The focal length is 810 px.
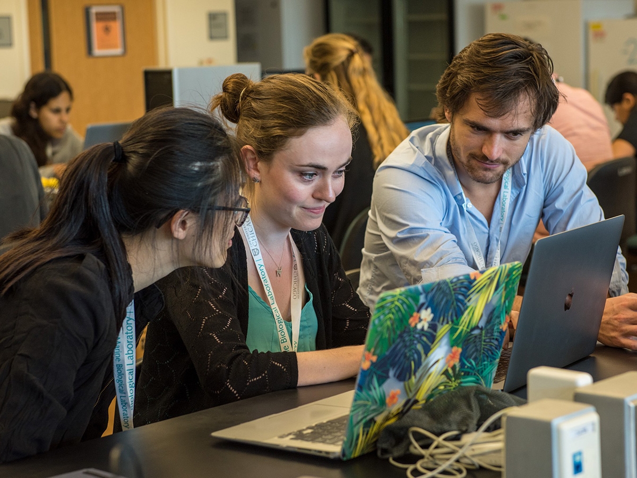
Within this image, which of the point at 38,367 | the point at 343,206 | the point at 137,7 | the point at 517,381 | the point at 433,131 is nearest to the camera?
the point at 38,367

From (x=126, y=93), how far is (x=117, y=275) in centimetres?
534

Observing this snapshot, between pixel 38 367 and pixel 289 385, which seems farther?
pixel 289 385

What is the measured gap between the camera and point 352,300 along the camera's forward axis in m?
1.73

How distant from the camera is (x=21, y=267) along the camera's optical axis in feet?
3.72

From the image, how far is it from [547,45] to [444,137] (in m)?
4.74

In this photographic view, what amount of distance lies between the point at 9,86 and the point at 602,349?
5166mm

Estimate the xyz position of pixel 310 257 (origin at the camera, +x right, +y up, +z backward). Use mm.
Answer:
(-16, -39, -1685)

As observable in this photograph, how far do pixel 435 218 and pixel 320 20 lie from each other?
5.85m

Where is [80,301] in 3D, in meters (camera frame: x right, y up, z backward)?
(-0.32, -0.08, -1.09)

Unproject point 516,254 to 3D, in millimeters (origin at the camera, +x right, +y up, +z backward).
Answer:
(475, -36, -1944)

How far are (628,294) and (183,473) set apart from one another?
3.45ft

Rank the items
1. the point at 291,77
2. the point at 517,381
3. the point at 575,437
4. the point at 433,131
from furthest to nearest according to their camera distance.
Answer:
the point at 433,131, the point at 291,77, the point at 517,381, the point at 575,437

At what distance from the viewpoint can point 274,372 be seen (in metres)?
1.32

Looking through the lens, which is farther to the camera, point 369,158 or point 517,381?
point 369,158

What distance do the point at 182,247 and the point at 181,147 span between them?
16cm

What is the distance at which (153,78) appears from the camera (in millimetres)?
3383

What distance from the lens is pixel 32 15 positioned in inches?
233

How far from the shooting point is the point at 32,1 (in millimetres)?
5891

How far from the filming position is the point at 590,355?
1493 mm

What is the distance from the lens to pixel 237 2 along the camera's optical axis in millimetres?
7523

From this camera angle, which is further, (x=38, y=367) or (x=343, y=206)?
(x=343, y=206)

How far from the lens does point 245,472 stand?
0.98 meters
